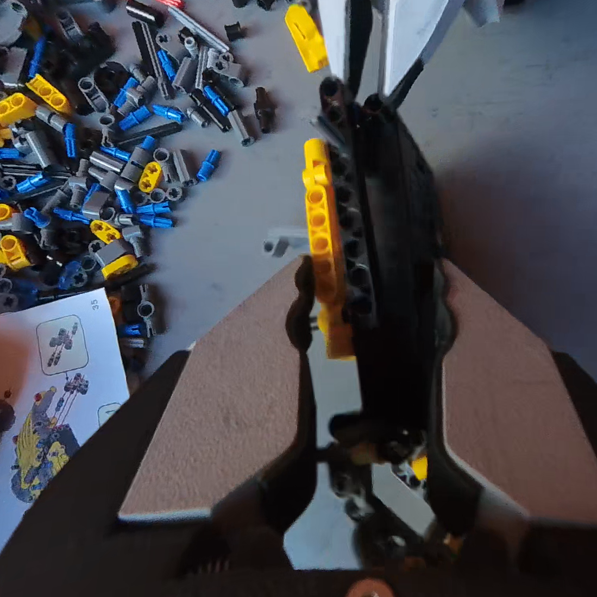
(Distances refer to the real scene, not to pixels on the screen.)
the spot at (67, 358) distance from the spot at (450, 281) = 17.2 cm
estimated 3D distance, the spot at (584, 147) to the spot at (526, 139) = 3.0 cm
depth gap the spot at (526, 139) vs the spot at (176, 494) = 13.7 cm
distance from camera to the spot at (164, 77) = 23.3 cm
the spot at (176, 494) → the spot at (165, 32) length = 24.6 cm
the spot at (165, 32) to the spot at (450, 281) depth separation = 13.2 cm
